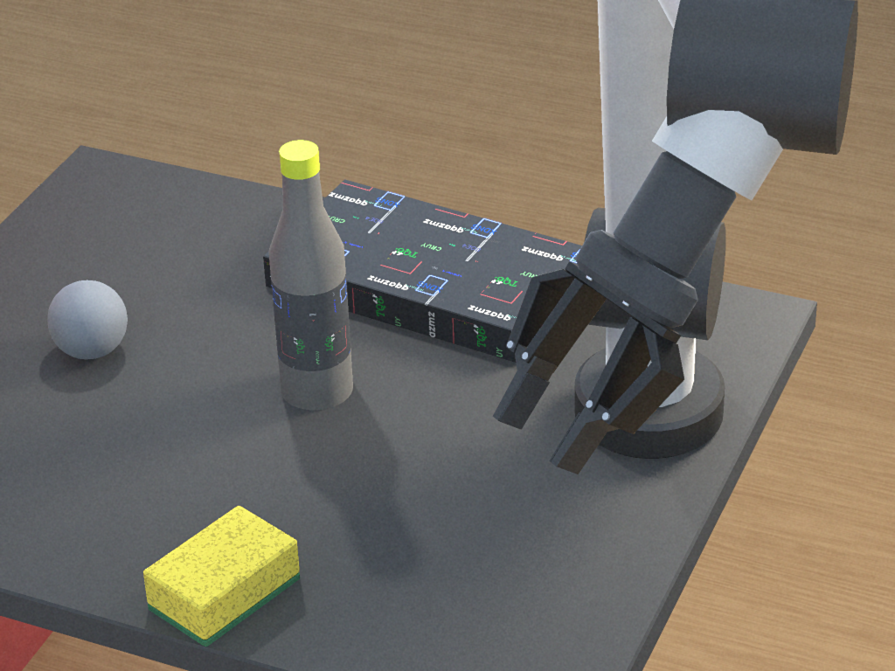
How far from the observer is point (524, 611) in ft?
5.678

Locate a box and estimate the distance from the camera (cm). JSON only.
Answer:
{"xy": [437, 266], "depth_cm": 203.3}

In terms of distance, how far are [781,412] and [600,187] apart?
0.578 m

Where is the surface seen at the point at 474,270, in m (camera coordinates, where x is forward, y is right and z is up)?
(2.027, 0.023, 0.056)

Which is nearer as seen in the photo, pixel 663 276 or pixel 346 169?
pixel 663 276

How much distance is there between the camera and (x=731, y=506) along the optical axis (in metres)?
2.870

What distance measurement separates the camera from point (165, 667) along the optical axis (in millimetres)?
2672

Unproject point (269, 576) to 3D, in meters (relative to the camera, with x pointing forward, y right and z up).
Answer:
(1.733, -0.131, -0.177)

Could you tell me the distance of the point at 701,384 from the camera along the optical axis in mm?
1886

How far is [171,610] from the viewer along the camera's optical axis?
1.717 metres

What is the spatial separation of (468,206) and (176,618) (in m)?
1.763

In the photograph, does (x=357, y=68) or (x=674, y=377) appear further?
(x=357, y=68)

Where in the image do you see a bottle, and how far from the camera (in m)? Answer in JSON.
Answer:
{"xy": [309, 289], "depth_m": 1.859}

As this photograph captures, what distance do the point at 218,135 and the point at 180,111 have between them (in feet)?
0.325

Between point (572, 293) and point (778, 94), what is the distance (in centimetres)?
17.6

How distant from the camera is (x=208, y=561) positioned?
67.96 inches

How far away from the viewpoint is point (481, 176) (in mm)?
3487

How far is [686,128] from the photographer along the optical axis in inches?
54.25

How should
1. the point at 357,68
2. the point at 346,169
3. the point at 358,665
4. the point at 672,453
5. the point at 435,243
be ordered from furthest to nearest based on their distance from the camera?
the point at 357,68
the point at 346,169
the point at 435,243
the point at 672,453
the point at 358,665
